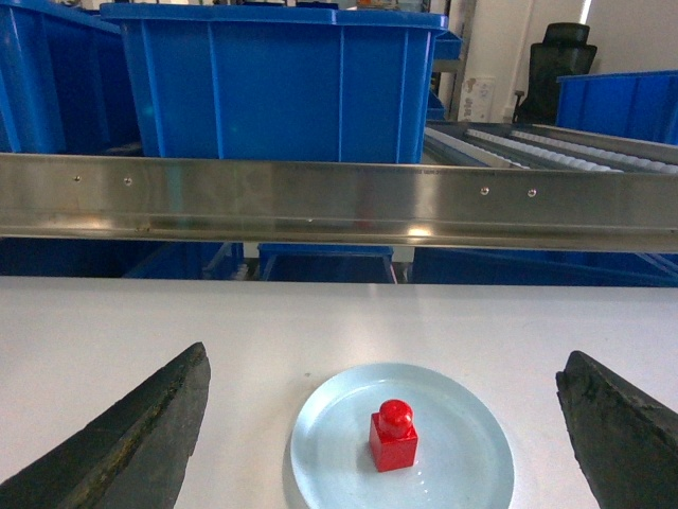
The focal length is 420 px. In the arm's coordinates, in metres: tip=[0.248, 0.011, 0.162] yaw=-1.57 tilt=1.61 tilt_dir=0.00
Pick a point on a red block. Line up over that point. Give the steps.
Red block: pixel (395, 438)
Going straight down, the gripper lands: below the picture
Error right in the picture: about 0.032 m
Error up in the picture: about 0.151 m
Picture right, in the arm's axes = (cos(yaw), sin(yaw)) = (cos(-1.57), sin(-1.57)) = (0.001, -1.000)
Picture up, in the arm's axes = (-sin(yaw), cos(yaw)) = (1.000, 0.001)
Move = error right * picture right + error up * picture up = 0.032 * (0.001, -1.000) + 0.151 * (1.000, 0.001) = (0.151, -0.032) m
Target = tip + move = (0.248, 0.011) + (0.151, -0.032) = (0.399, -0.021) m
Length of the move = sqrt(0.151^2 + (-0.032)^2) = 0.154 m
Lined up before the move (within 0.02 m)? 0.154 >= 0.02, so no
